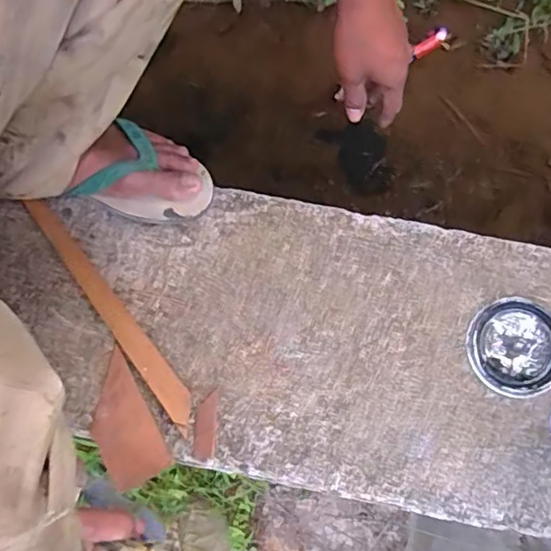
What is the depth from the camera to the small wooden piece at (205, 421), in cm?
58.0
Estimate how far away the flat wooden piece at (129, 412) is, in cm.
57.6
